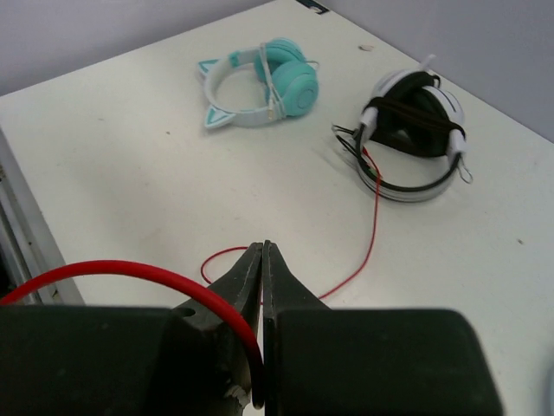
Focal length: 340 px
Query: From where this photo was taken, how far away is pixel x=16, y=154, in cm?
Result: 50.1cm
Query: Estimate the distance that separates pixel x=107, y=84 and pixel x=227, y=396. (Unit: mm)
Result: 665mm
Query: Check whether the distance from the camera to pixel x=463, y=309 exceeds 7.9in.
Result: Yes
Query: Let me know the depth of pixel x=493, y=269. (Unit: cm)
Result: 41.8cm
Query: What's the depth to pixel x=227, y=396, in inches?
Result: 2.5in
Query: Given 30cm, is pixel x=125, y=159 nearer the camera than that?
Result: No
